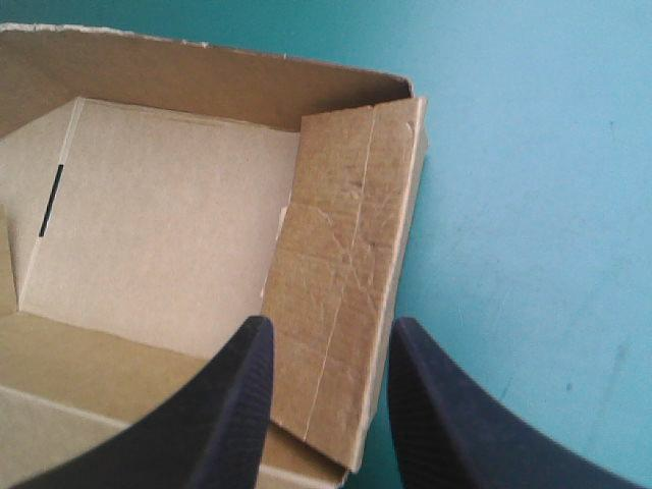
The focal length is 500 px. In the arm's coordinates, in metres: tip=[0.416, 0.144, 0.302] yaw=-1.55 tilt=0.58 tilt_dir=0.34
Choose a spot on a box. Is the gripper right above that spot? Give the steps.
Box: at (172, 204)
Going straight down, the gripper lands at: (376, 335)
Gap right in the image ~ -0.159 m
Gap up in the image ~ 0.087 m
Image right, in the arm's axes = (cos(yaw), sin(yaw)) = (cos(-1.55), sin(-1.55)) = (0.021, -1.000)
Image up, in the arm's axes = (-sin(yaw), cos(yaw)) = (1.000, 0.021)
Move = gap right * image right + gap up * image up = -0.159 * (0.021, -1.000) + 0.087 * (1.000, 0.021) = (0.084, 0.161) m
New position = tip + move = (0.416, 0.144) + (0.084, 0.161) = (0.500, 0.305) m
Distance to move = sqrt(0.084**2 + 0.161**2) = 0.182 m
Lined up (within 0.02 m)? 0.182 >= 0.02, so no
